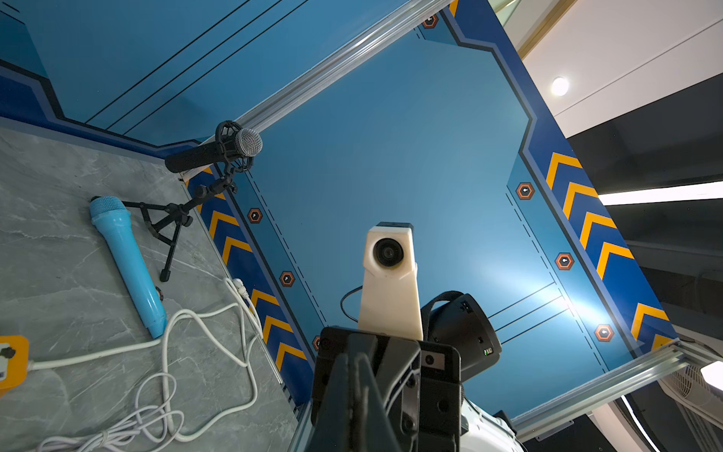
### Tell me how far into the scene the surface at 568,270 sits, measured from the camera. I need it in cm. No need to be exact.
Its depth is about 67 cm.

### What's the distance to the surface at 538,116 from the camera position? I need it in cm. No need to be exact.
Looks like 66 cm.

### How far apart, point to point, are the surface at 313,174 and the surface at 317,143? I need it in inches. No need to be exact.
Roughly 3 in.

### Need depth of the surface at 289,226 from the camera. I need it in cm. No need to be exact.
That's 73 cm.

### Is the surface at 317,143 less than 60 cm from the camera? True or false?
false

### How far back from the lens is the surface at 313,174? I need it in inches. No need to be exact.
28 in from the camera.

